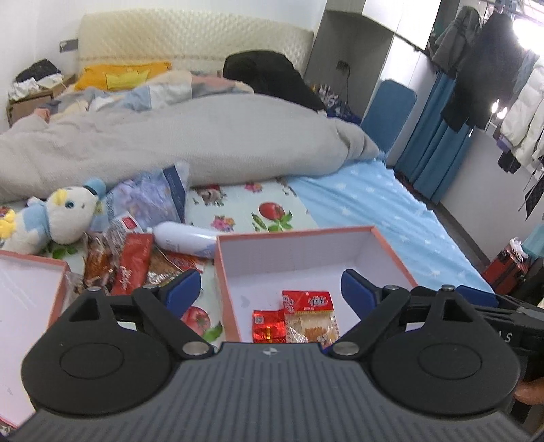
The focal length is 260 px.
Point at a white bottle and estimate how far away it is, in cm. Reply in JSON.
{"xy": [185, 240], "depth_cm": 47.2}
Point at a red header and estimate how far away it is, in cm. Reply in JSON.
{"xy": [309, 302], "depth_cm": 45.8}
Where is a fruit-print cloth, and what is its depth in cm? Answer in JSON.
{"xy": [238, 207], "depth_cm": 64.7}
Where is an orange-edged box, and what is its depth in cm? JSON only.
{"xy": [296, 245], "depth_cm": 48.1}
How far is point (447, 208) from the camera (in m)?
2.065
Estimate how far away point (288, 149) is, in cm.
77.6
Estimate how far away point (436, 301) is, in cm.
7.8
